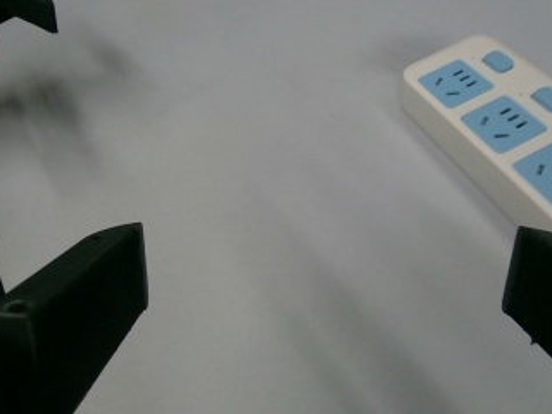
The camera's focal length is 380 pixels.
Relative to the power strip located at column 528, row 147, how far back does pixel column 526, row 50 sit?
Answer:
2.9 inches
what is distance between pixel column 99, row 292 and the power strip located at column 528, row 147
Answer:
8.6 inches
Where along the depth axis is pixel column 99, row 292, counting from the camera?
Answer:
2.9 inches
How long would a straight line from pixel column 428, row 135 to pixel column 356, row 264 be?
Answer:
4.1 inches
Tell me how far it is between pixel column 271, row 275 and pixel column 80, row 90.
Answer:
11.0 inches
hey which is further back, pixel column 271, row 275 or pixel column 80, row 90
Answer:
Pixel column 80, row 90
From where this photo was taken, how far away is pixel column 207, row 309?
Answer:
8.8 inches
